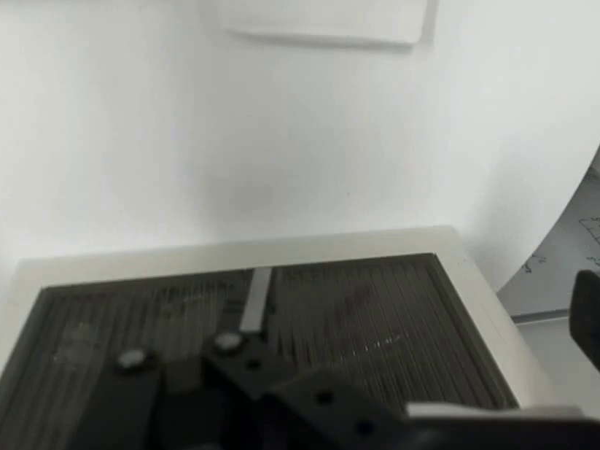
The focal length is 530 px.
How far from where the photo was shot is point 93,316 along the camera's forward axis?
494 mm

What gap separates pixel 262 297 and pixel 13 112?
0.438m

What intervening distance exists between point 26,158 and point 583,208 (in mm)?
980

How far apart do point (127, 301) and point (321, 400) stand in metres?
0.452

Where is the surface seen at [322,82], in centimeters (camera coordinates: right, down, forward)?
(2.1, -13.2, 49.5)

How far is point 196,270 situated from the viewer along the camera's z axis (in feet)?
1.776

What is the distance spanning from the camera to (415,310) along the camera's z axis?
482 millimetres

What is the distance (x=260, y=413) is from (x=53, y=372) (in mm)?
400

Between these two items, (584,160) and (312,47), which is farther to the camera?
(584,160)

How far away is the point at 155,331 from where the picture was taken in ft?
1.555

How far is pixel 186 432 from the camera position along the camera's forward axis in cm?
11.2

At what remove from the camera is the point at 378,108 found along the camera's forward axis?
0.517m

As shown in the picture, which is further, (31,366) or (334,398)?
(31,366)

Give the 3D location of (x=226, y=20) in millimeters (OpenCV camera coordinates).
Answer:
(-61, -172, 455)

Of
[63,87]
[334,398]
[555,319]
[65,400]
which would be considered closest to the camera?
[334,398]

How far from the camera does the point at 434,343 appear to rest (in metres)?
0.446

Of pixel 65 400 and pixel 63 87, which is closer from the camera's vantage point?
pixel 65 400

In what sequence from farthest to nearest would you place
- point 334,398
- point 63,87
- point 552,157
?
point 552,157 > point 63,87 > point 334,398

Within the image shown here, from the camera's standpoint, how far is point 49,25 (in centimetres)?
44.6

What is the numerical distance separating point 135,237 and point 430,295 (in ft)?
1.013

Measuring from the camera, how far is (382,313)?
0.482m

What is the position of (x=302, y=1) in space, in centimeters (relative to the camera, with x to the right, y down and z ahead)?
(0.2, -18.8, 45.2)

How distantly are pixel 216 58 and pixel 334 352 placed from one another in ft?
0.896
